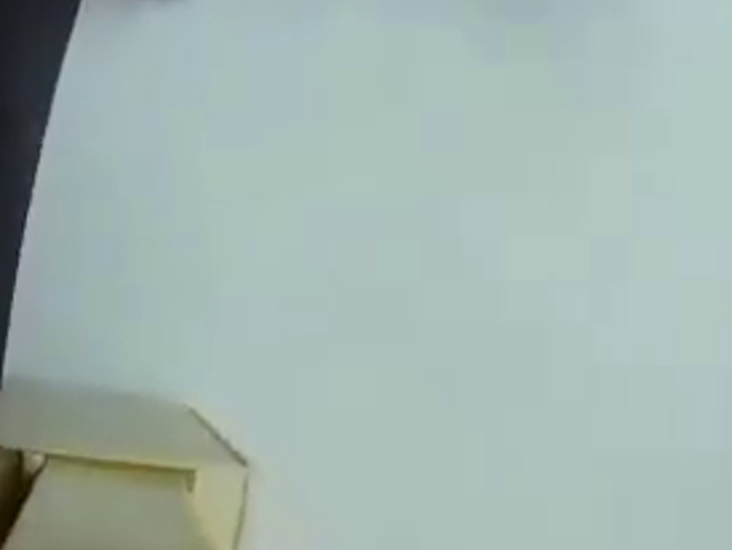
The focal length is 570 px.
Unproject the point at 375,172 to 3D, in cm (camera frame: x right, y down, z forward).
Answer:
(1.0, -8.0, 44.1)

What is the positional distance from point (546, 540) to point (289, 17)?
1.672ft

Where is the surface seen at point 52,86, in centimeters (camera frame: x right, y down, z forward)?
(-20.0, -14.1, 33.2)

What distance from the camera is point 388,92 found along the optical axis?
18.05 inches

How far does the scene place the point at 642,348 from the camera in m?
0.571

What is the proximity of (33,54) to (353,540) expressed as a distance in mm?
400

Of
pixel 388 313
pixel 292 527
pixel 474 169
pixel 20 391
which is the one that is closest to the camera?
pixel 20 391

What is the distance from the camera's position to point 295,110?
419 mm

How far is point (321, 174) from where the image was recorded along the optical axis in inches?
16.55

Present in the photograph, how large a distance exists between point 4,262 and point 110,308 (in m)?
0.080

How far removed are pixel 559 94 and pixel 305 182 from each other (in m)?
0.316

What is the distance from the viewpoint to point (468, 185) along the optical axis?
48.0cm

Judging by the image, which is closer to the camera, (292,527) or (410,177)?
(292,527)

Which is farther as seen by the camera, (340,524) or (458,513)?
(458,513)

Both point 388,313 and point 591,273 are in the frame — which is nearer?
point 388,313

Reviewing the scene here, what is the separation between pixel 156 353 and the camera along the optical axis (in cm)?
35.1

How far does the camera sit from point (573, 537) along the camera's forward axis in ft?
1.641

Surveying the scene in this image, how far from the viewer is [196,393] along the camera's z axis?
35.8 centimetres

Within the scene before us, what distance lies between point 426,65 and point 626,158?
270mm

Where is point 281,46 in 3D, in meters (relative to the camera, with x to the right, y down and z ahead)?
(-0.055, -0.183, 0.423)

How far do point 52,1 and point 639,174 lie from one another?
0.593m

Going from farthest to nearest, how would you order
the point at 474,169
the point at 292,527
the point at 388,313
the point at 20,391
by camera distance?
1. the point at 474,169
2. the point at 388,313
3. the point at 292,527
4. the point at 20,391

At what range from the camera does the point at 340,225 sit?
421 mm
